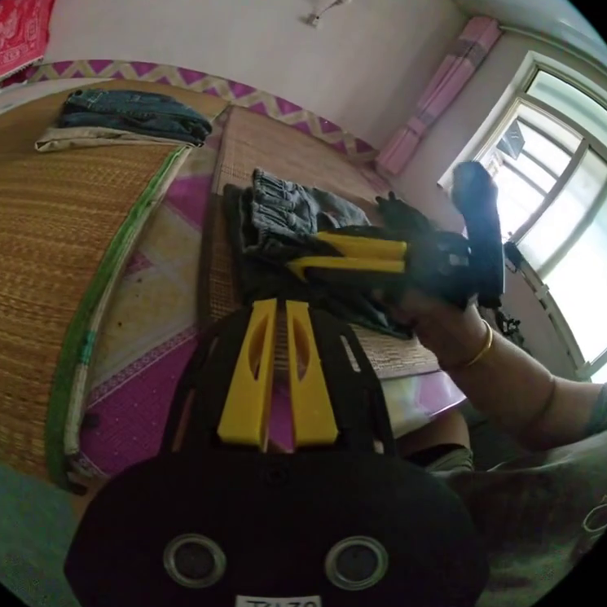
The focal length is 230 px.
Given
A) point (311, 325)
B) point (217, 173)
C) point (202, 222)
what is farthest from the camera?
point (217, 173)

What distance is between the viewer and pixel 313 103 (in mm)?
1425

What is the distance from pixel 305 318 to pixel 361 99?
2.199m

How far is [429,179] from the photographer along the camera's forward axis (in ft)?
4.803

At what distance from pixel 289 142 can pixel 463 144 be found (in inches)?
50.33

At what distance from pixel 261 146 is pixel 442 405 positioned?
0.970m

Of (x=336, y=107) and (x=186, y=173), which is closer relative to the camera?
(x=186, y=173)

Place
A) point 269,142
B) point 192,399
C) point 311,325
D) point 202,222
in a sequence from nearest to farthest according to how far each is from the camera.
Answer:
point 192,399 < point 311,325 < point 202,222 < point 269,142

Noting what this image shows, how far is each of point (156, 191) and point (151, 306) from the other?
0.723 ft

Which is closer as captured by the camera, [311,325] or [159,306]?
[311,325]

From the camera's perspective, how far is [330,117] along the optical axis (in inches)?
60.61

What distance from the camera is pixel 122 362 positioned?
168 millimetres

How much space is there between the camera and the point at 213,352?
0.086 metres

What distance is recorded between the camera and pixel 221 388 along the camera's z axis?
2.88 inches

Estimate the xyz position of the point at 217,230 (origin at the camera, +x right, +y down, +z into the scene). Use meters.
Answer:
(-0.135, -0.117, 0.337)

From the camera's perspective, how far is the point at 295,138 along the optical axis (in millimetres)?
1164

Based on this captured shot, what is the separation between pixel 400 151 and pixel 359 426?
2120 millimetres

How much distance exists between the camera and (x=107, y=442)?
123 millimetres

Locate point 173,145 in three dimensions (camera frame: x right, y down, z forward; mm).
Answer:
(-302, -376, 411)

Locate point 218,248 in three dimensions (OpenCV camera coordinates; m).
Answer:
(-0.123, -0.081, 0.314)

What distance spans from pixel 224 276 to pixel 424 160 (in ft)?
6.344

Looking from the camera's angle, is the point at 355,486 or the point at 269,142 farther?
the point at 269,142

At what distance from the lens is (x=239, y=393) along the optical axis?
7.3 cm
